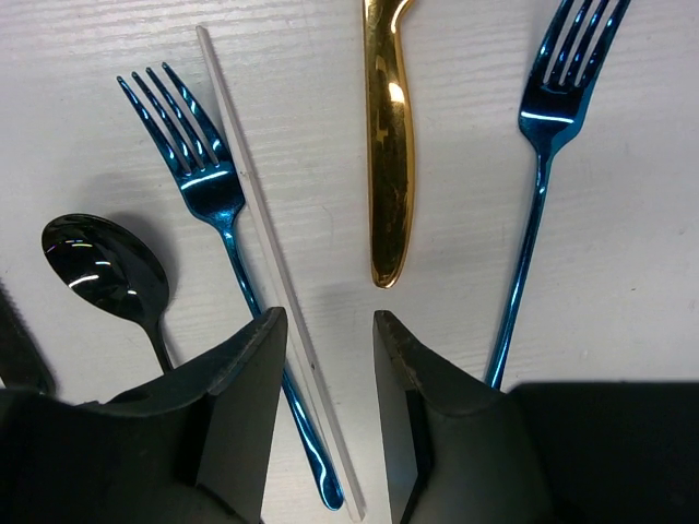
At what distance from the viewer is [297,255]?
0.17 meters

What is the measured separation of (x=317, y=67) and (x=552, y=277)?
0.12m

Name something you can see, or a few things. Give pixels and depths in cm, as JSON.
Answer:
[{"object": "glossy black spoon", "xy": [104, 268], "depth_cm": 15.1}, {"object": "thin pale translucent chopstick", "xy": [268, 251], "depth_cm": 16.9}, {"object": "gold knife", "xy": [388, 153], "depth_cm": 15.2}, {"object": "iridescent blue fork", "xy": [208, 180], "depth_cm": 15.7}]

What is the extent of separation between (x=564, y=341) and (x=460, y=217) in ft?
0.25

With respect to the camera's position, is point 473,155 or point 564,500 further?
point 473,155

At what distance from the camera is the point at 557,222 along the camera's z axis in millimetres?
166

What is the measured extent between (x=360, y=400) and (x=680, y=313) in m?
0.14

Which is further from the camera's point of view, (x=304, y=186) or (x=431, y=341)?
(x=431, y=341)

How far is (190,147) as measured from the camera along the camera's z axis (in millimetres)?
154

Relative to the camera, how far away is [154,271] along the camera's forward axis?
0.16 metres

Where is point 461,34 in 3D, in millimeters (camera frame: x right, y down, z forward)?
(39, -78, 141)

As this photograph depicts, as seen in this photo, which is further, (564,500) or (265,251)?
(265,251)

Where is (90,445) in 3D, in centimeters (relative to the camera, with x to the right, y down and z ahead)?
(-2.7, 1.8, 4.4)

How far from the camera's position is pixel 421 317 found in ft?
0.59

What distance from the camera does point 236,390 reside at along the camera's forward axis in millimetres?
87

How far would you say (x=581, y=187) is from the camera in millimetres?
161

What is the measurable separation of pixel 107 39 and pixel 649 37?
182 mm

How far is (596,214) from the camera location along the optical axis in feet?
0.54
